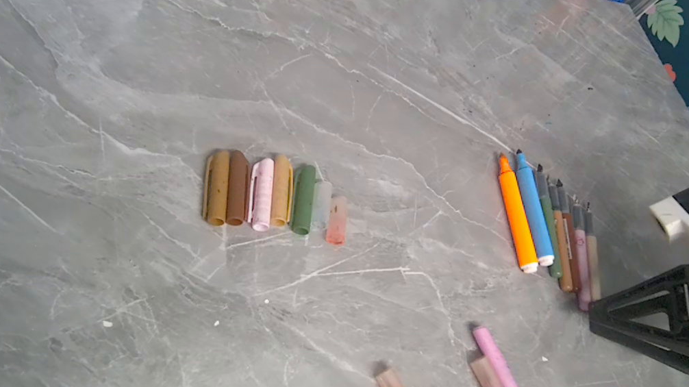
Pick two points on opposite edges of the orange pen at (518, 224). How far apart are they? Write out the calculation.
Real size ≈ 12.0 cm
Edges: (503, 154), (530, 273)
Size in the image = √((530 - 503)² + (273 - 154)²) = 122 px
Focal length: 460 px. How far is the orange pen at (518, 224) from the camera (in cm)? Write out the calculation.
Depth = focal length · real size / size in the image = 460 · 12.0 / 122 = 45.2 cm
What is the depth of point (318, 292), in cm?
35.6
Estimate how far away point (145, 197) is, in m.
0.339
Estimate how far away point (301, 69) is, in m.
0.445
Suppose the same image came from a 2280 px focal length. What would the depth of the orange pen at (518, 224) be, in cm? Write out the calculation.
Depth = focal length · real size / size in the image = 2280 · 12.0 / 122 = 224.3 cm
